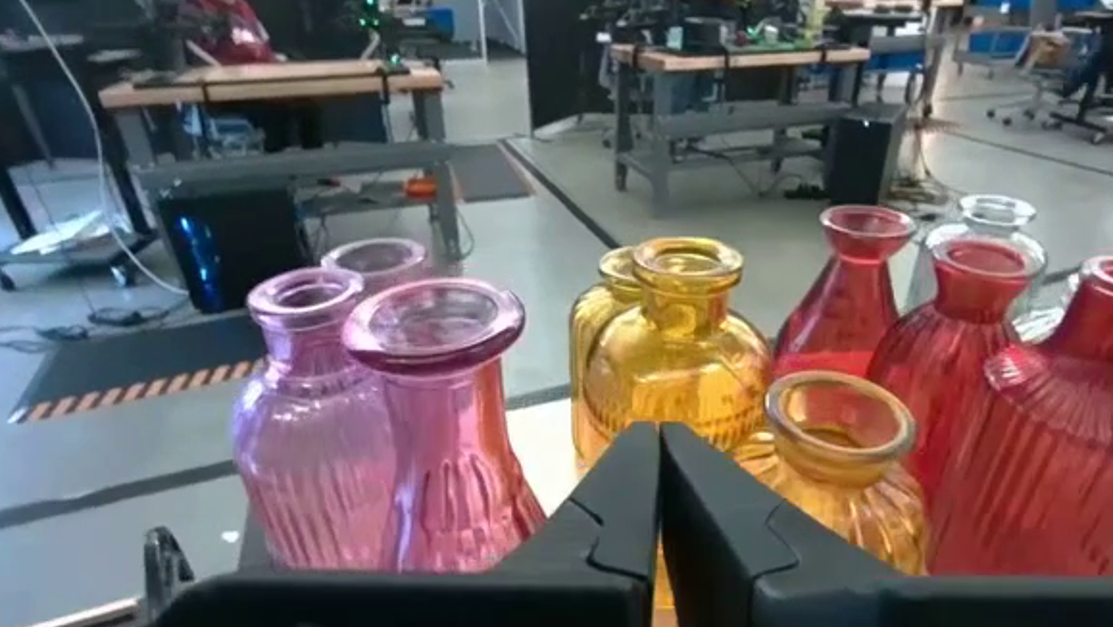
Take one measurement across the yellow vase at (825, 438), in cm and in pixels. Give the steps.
True size ≈ 4.6 cm
Edges: (766, 400), (921, 500)
Size in the image = √((921 - 766)² + (500 - 400)²) = 184 px
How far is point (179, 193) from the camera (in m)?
2.428
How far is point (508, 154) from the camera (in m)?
4.841
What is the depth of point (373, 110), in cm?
317.0
